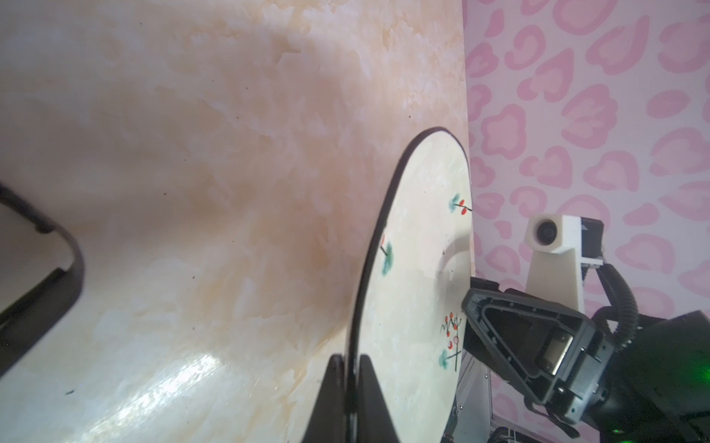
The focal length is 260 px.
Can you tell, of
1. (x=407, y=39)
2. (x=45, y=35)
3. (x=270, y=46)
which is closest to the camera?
(x=45, y=35)

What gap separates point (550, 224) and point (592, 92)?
1.052 feet

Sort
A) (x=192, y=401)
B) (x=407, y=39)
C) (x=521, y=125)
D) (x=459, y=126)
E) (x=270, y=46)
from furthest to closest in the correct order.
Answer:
(x=521, y=125), (x=459, y=126), (x=407, y=39), (x=270, y=46), (x=192, y=401)

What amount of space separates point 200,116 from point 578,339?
0.27m

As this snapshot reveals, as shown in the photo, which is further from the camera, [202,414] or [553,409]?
[553,409]

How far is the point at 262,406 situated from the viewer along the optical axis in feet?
0.59

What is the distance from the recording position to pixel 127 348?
12.4cm

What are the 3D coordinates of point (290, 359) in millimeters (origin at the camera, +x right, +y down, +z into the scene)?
(-50, 99, 197)

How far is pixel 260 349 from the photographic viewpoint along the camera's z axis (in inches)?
7.02

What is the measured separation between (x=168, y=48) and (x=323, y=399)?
166 millimetres

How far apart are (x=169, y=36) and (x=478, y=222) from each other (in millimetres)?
561

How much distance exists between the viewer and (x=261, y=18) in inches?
6.64

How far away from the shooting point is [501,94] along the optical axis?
473 mm

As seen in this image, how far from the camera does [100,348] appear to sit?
0.12m

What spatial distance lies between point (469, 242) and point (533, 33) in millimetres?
413

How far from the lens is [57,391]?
0.11 meters

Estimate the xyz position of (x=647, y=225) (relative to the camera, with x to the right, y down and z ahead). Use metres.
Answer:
(0.444, 0.006, 0.404)

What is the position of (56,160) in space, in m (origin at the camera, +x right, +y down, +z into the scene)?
(-0.122, -0.023, 0.103)

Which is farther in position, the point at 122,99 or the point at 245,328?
the point at 245,328

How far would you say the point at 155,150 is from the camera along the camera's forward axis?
0.420ft

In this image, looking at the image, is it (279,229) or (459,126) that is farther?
(459,126)

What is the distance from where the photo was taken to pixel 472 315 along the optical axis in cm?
18.0

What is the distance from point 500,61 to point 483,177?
0.19 meters
